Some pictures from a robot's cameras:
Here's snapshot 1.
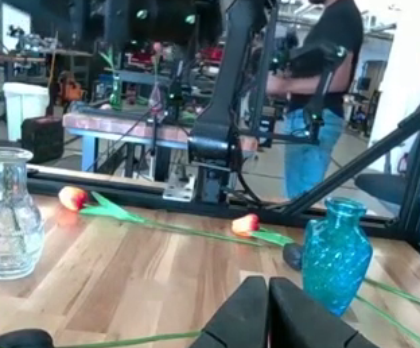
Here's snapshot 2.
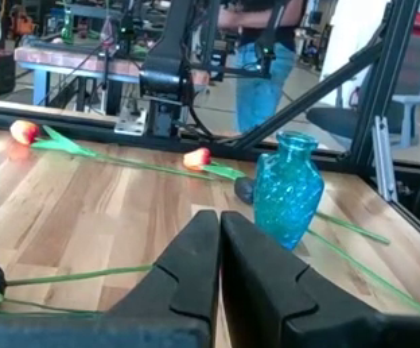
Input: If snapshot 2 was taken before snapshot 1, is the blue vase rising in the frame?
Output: No
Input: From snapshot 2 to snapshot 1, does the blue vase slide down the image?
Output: Yes
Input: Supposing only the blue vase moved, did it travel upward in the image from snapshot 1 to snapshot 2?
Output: Yes
